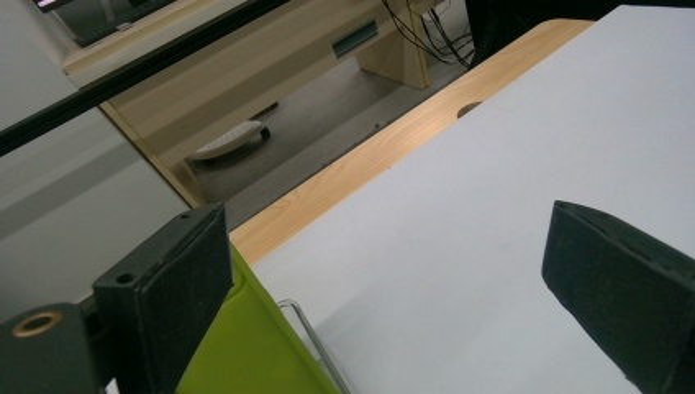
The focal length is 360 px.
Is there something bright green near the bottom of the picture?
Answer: Yes, there is a bright green object near the bottom, left of the middle.
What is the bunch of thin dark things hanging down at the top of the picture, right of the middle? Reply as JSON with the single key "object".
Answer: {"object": "cables"}
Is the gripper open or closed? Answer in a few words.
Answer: It is open.
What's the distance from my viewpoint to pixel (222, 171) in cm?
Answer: 180.5 cm.
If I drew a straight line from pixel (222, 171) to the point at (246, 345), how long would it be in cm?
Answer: 171.2 cm.
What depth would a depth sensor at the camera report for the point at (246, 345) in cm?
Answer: 20.7 cm.
